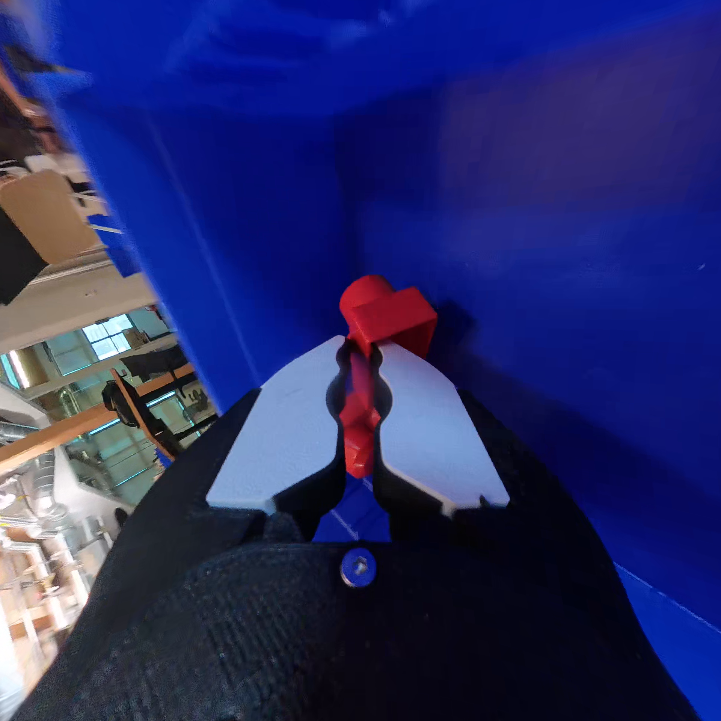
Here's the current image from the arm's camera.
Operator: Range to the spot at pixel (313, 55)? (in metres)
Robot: 0.076 m.
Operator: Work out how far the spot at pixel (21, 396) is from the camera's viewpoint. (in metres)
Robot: 4.085 m.
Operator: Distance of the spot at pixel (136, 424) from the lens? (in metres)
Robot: 2.524 m.
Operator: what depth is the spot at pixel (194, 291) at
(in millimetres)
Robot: 135 mm.
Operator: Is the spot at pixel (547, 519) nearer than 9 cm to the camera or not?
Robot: Yes.
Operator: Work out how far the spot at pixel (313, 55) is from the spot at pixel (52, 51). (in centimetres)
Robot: 5.7 cm.
